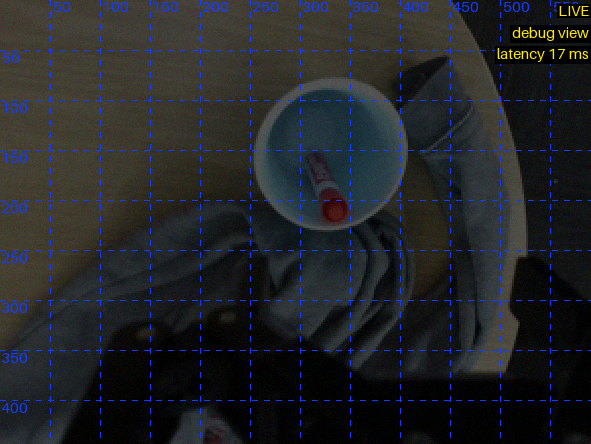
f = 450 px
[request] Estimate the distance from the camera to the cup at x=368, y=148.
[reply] about 339 mm
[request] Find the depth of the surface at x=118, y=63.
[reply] about 363 mm
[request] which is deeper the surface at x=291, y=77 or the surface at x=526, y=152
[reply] the surface at x=526, y=152
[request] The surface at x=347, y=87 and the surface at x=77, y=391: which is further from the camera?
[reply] the surface at x=77, y=391
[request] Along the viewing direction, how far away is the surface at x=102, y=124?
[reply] about 376 mm
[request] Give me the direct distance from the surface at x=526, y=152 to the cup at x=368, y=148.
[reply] about 1091 mm
